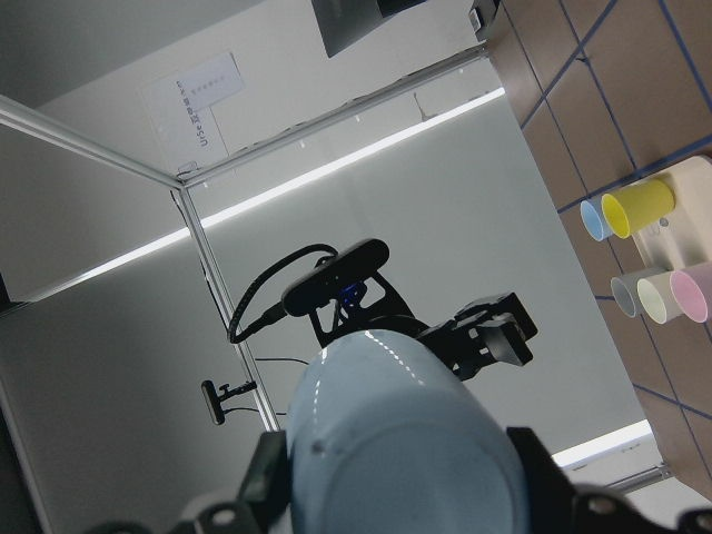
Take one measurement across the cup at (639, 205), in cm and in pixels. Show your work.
True span ≈ 6.6 cm
Edges: (629, 186), (648, 223)
Apparent span = √((648 - 629)² + (223 - 186)²) = 42 px
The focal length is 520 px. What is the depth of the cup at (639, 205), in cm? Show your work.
Distance from the camera = focal length × true span / apparent span = 520 × 6.6 / 42 = 81.7 cm
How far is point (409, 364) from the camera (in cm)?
16.1
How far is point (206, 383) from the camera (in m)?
1.392
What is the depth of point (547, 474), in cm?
12.4
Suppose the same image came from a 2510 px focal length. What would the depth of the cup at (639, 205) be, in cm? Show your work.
Distance from the camera = focal length × true span / apparent span = 2510 × 6.6 / 42 = 394.4 cm
